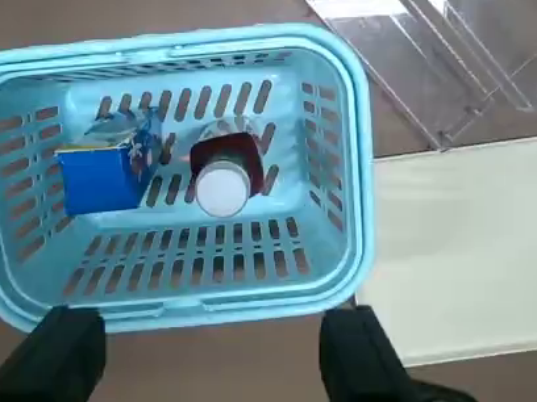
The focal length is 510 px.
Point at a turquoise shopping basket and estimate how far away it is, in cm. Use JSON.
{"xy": [158, 266], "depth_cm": 49.1}
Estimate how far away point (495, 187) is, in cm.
58.0
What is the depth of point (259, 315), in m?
0.413
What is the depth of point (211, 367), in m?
0.625
